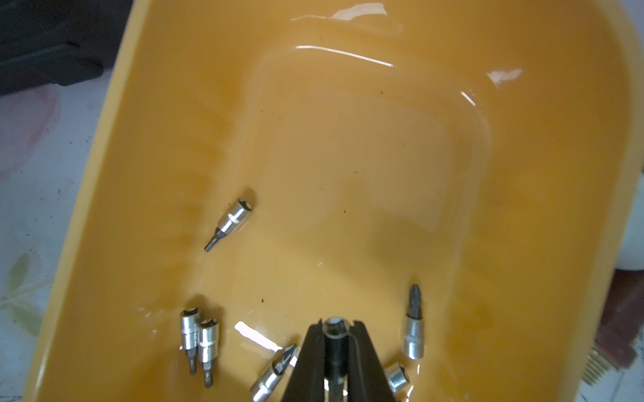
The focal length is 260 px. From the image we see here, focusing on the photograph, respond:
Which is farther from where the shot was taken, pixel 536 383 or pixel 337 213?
pixel 337 213

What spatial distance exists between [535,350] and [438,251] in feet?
0.19

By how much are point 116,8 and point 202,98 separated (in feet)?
0.25

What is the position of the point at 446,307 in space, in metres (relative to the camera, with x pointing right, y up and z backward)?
(0.065, -0.052, -0.132)

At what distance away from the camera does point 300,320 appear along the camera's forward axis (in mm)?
146

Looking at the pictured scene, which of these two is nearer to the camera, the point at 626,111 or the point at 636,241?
the point at 626,111

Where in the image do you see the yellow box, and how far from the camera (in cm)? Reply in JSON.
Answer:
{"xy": [564, 166], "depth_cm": 8.6}

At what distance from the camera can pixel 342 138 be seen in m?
0.14

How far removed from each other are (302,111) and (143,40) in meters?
0.07

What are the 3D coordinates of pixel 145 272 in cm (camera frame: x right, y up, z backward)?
(-8.1, -3.0, -12.3)

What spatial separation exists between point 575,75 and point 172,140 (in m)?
0.15

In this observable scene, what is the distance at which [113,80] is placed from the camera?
0.09 metres

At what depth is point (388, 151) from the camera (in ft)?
0.45

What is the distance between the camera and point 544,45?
83 mm

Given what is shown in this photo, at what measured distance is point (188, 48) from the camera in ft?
0.34

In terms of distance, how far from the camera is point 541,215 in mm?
91

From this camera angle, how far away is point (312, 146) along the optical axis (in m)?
0.14

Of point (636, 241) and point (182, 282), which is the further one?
point (182, 282)
